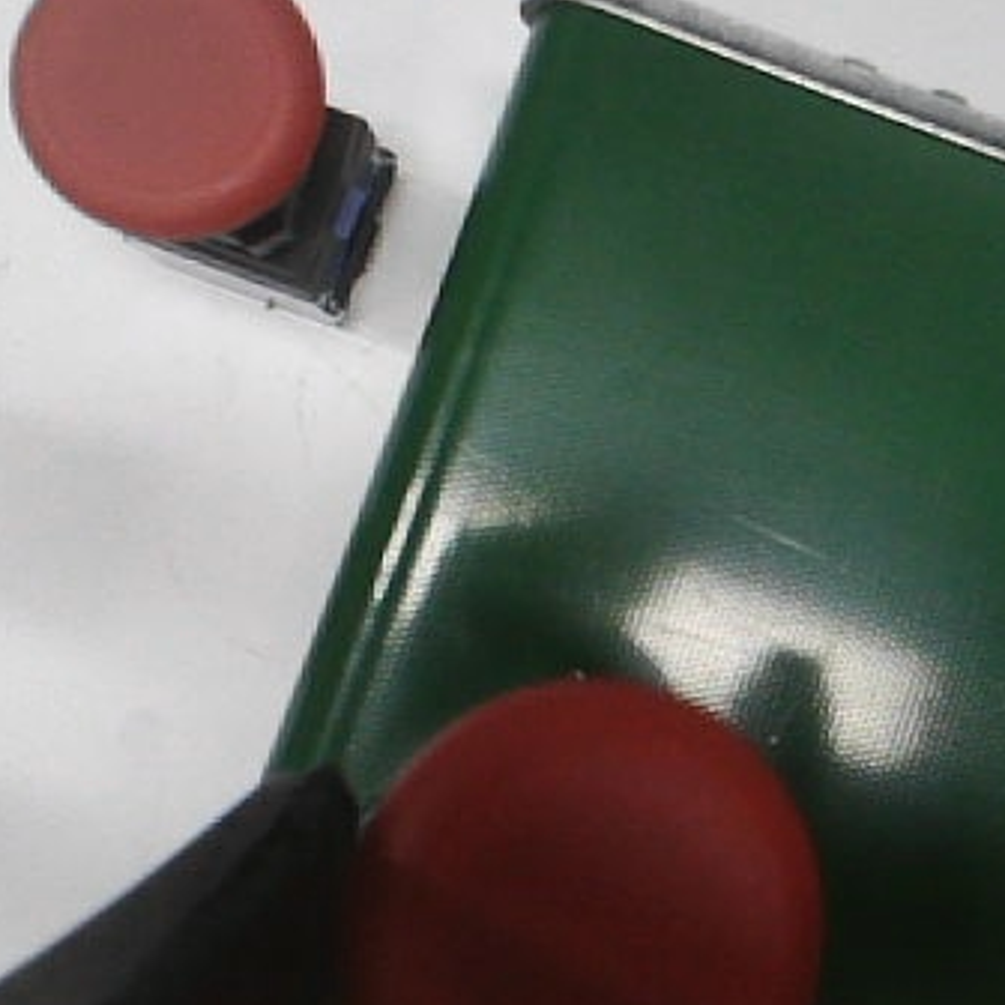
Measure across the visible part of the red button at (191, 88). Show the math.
Physical size ≈ 3.8 cm
Edge pixels: (13, 88), (321, 88)
Size in the image = 321 - 13 = 308 px
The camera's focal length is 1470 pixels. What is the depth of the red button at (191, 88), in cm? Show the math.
Distance from the camera = focal length · physical size / size in the image = 1470 · 3.8 / 308 = 18.1 cm
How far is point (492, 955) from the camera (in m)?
0.111
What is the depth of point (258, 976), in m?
0.090
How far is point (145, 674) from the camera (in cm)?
25.5
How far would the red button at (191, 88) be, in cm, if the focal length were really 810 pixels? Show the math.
Distance from the camera = focal length · physical size / size in the image = 810 · 3.8 / 308 = 10.0 cm
